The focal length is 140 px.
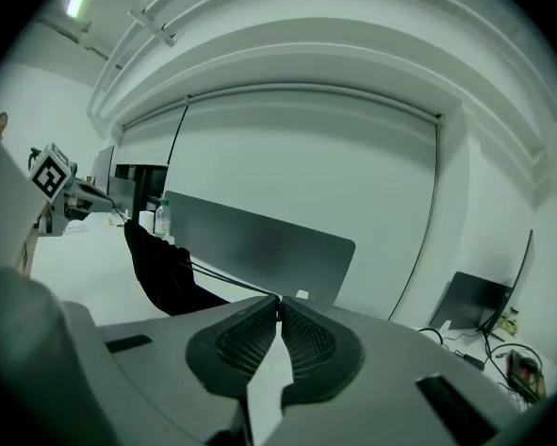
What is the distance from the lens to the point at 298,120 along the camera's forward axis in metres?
0.657

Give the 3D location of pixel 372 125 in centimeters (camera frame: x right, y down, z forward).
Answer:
(46.6, -49.0, 55.6)

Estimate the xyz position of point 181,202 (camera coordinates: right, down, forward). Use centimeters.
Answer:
(-41.1, -9.0, 54.0)

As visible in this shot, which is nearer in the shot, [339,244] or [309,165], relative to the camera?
[339,244]

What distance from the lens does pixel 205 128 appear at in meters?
0.824

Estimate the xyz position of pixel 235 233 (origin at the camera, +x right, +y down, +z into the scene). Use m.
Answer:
(-0.147, 0.035, 0.472)

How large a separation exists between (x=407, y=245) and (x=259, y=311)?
30.76 inches

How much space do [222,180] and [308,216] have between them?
53.1 centimetres

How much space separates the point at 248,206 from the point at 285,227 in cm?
38.7

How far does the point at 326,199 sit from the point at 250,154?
0.474m

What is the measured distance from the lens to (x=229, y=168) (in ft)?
2.548

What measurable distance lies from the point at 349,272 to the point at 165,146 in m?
1.631

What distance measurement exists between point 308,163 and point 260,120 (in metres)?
0.391

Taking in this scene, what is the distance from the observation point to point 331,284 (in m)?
0.398

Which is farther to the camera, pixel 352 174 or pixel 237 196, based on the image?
pixel 237 196

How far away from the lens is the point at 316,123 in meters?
0.633

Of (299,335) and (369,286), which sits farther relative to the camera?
(369,286)

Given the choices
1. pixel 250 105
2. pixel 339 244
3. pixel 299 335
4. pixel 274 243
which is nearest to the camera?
pixel 299 335

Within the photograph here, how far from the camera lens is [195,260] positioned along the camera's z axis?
531 mm

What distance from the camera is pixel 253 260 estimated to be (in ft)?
1.508

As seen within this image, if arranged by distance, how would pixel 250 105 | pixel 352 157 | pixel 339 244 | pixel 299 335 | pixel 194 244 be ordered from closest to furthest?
1. pixel 299 335
2. pixel 339 244
3. pixel 194 244
4. pixel 352 157
5. pixel 250 105

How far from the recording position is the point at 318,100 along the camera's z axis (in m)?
0.621

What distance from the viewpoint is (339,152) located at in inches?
24.10
